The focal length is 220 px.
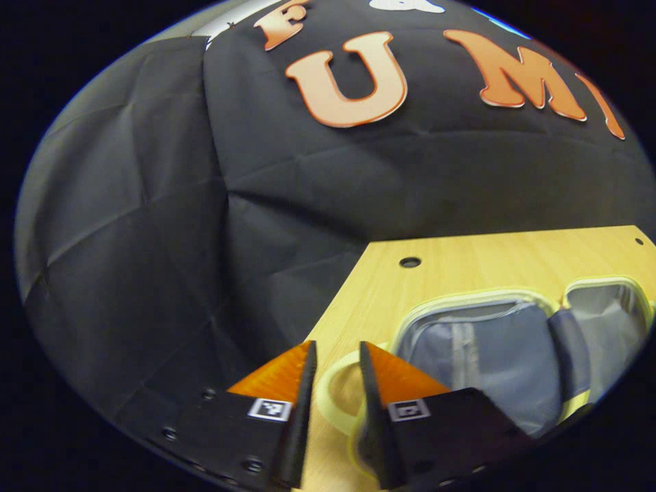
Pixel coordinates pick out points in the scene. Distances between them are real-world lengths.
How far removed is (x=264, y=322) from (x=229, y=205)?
48.8 cm

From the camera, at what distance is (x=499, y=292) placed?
0.248 m

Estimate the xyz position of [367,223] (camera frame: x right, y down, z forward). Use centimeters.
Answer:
(12.2, -8.1, 66.7)

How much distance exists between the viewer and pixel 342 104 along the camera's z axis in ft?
1.492

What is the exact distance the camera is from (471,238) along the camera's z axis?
551 mm

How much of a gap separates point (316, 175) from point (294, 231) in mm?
222

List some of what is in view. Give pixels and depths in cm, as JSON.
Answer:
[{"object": "suitcase", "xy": [483, 342], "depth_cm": 21.3}]

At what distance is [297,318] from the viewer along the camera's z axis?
0.742 metres

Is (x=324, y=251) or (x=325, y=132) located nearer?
(x=325, y=132)

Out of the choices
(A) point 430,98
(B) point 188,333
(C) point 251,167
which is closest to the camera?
(A) point 430,98

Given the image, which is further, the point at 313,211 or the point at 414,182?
the point at 313,211

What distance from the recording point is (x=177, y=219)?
0.520 meters

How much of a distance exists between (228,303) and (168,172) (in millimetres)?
507

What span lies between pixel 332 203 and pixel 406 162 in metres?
0.268

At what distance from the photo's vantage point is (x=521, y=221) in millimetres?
451

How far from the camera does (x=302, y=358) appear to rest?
10.9cm

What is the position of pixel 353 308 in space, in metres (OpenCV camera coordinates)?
(0.050, 0.141, 0.415)

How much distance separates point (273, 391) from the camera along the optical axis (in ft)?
0.238
